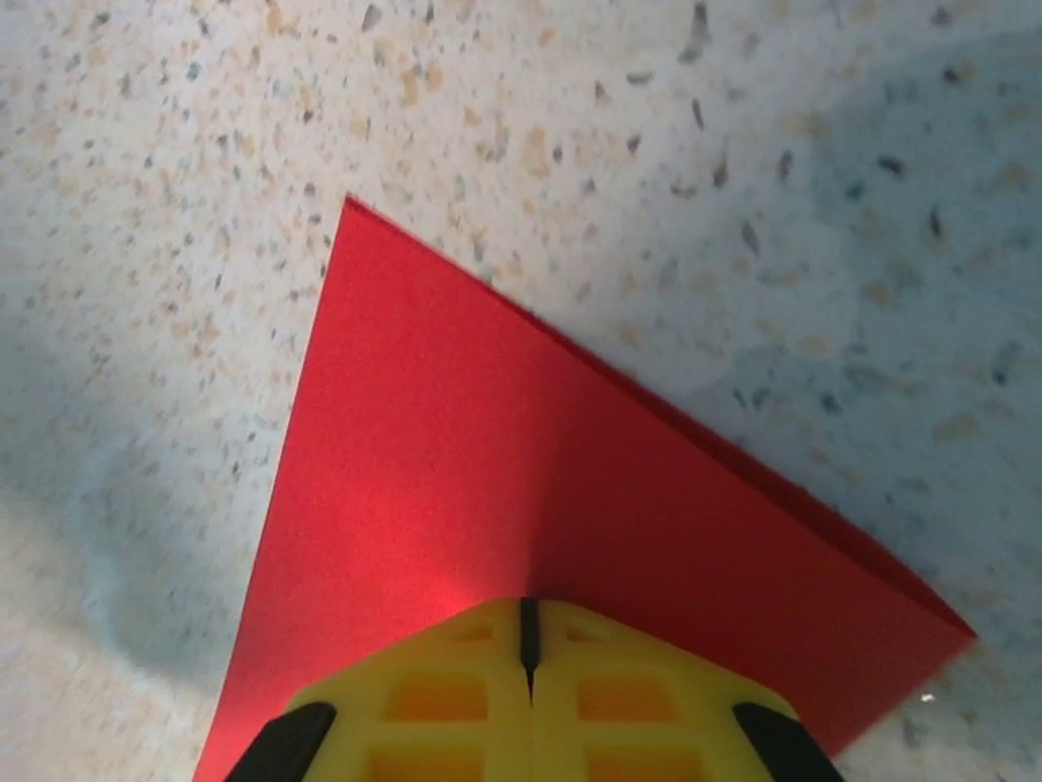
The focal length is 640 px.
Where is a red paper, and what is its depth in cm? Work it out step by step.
Position in the image: (472, 463)
Endpoints: (274, 490), (942, 664)
Size in the image = sqrt((942 - 274)^2 + (664 - 490)^2) = 690 px
True size ≈ 10.9 cm
Distance from the camera = focal length * true size / size in the image = 640 * 10.9 / 690 = 10.1 cm
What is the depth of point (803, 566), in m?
0.074
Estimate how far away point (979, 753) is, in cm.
7.0
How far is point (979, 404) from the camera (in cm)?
6.1
